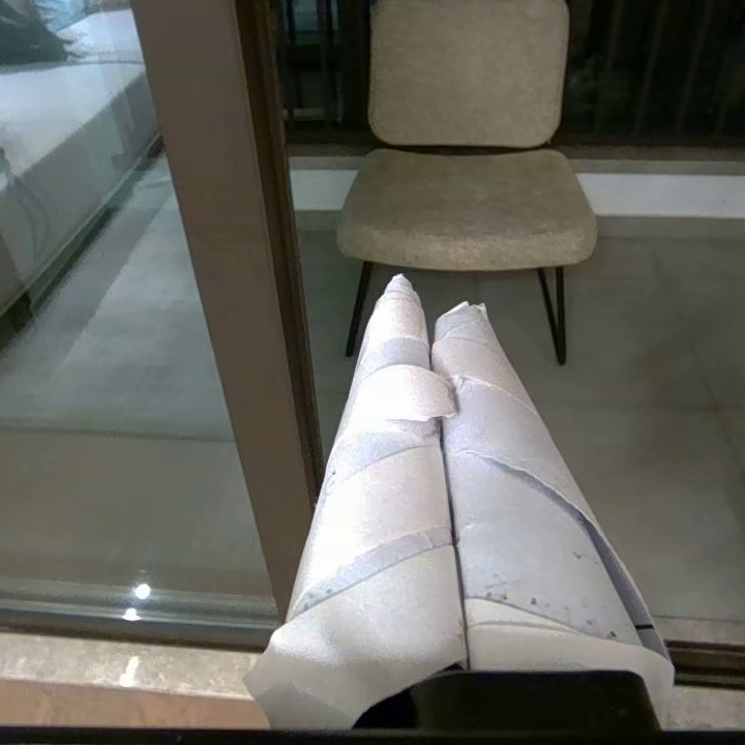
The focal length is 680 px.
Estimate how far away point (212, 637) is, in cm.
123.2
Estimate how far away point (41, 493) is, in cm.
102.7
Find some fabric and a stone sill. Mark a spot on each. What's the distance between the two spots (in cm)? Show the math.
Fabric: at (468, 213), depth: about 174.7 cm
Stone sill: at (661, 161), depth: about 222.0 cm
Offset in the image plane: about 76.7 cm
Depth offset = 222.0 - 174.7 = 47.3 cm
Total distance = sqrt(offset in the image plane^2 + depth offset^2) = sqrt(76.7^2 + 47.3^2) = 90.1 cm
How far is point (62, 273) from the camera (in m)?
0.727
